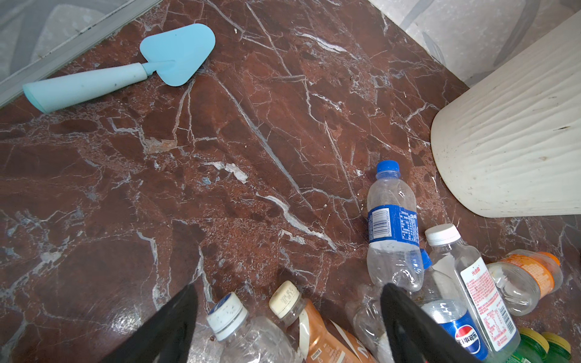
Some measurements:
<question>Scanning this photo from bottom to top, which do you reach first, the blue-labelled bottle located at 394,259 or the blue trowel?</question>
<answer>the blue-labelled bottle</answer>
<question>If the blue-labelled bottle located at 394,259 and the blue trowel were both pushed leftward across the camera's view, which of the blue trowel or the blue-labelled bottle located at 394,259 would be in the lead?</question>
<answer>the blue trowel</answer>
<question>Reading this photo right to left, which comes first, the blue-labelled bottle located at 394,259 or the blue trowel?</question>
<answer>the blue-labelled bottle</answer>
